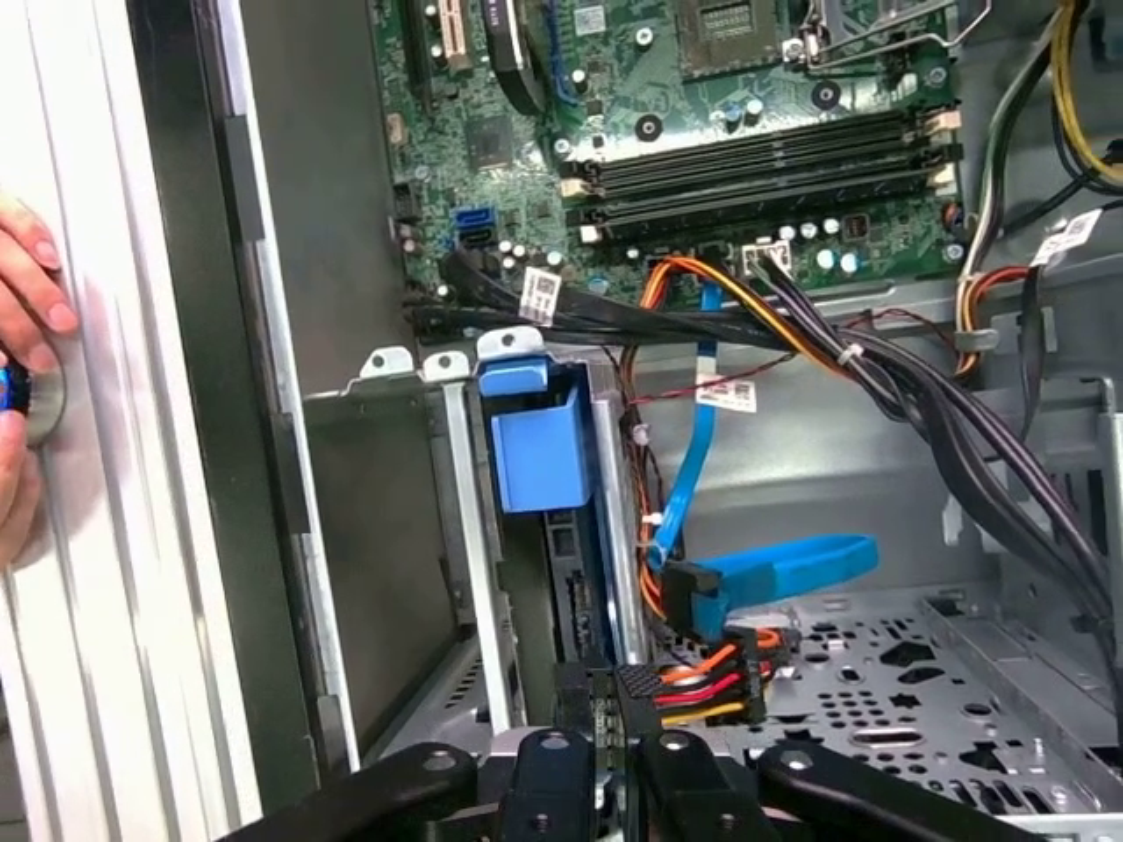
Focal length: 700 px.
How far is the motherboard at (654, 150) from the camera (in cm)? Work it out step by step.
Real span ≈ 24.5 cm
Endpoints: (390, 150), (958, 150)
Apparent span = 958 - 390 = 568 px
Distance = focal length · real span / apparent span = 700 · 24.5 / 568 = 30.2 cm
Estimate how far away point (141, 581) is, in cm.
39.2
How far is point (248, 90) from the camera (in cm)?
17.6
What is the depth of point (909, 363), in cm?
24.3
